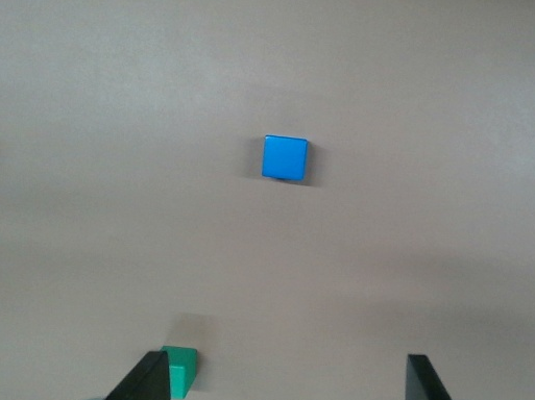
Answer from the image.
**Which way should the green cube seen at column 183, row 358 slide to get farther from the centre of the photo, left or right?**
Left

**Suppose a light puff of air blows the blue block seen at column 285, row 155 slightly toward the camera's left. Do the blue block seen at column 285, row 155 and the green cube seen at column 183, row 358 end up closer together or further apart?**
Closer together

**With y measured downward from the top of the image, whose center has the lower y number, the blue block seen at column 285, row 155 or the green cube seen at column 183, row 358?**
The blue block

